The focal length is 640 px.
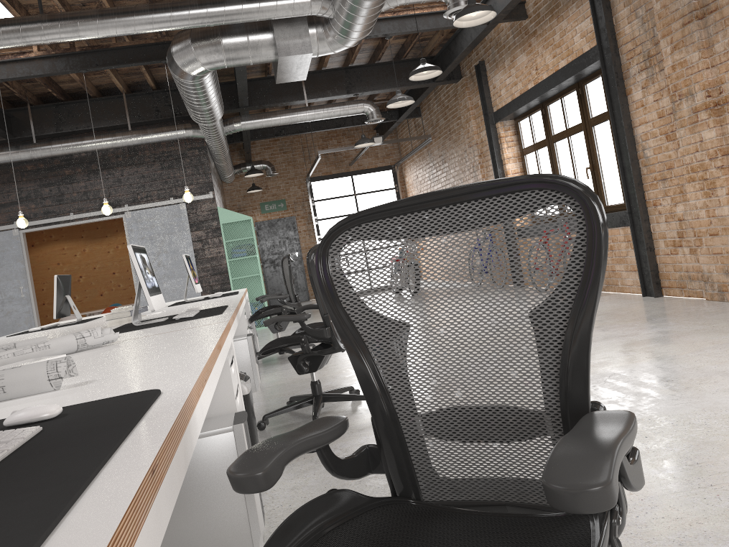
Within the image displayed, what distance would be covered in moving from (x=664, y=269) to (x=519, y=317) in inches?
232

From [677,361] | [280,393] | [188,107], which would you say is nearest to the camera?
[677,361]

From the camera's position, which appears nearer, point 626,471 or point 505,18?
point 626,471

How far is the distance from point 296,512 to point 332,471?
143 mm

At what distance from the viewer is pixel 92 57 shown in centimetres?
725

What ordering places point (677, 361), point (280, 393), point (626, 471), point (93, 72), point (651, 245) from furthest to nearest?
point (93, 72)
point (651, 245)
point (280, 393)
point (677, 361)
point (626, 471)

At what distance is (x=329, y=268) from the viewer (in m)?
1.34

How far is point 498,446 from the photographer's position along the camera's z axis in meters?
1.24

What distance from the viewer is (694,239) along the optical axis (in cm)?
587

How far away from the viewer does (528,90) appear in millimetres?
8462

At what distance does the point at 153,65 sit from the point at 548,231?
30.8ft

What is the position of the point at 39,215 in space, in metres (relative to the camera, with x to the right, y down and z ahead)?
(-5.08, -0.90, 9.88)

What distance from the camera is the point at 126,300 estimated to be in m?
14.9

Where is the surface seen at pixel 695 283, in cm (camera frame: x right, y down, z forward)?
(310, 9, 597)

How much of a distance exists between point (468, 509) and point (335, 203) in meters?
14.6

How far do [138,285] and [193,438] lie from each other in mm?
2863

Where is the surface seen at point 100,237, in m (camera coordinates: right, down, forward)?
(-6.17, -0.84, 14.81)

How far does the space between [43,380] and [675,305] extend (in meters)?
5.54

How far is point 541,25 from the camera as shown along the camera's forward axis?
7.82 m

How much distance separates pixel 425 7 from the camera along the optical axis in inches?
349

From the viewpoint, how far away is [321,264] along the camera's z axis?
1343mm

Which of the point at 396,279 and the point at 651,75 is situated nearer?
the point at 396,279

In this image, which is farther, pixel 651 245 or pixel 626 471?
pixel 651 245
